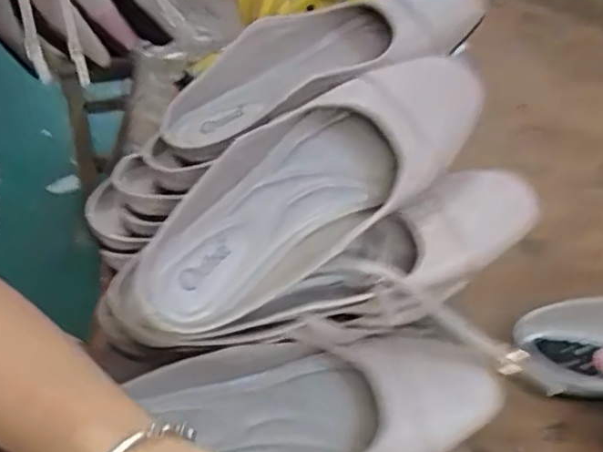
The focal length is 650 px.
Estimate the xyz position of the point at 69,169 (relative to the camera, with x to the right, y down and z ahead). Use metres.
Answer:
(-0.697, -0.172, 1.901)

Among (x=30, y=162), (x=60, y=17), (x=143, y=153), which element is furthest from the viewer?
(x=30, y=162)

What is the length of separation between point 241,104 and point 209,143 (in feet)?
0.160

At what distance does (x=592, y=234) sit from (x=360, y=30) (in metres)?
0.266

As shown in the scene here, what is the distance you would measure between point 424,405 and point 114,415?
0.200 meters

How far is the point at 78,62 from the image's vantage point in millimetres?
496

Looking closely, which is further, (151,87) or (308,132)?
(151,87)

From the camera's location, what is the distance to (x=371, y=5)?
488mm

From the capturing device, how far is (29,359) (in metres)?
0.289

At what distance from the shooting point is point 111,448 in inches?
10.02

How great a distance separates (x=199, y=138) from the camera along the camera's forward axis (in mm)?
456

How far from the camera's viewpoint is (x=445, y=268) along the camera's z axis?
38.0cm

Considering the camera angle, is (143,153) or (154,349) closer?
(154,349)

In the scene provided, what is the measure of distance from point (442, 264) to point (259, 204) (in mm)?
117

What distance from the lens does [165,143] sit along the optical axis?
1.507 feet

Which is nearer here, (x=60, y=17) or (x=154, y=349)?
(x=154, y=349)

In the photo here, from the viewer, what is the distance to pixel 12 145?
191.2 centimetres

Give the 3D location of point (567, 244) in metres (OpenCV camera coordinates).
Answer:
(0.221, 0.016, 0.569)

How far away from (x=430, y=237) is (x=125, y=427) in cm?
21.3

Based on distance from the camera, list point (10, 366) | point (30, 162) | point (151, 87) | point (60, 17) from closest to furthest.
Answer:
point (10, 366)
point (60, 17)
point (151, 87)
point (30, 162)

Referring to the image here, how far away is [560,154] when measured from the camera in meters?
0.679

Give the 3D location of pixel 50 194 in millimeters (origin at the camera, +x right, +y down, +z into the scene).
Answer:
(-722, -91, 1814)

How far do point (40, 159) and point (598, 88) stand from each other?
5.159ft
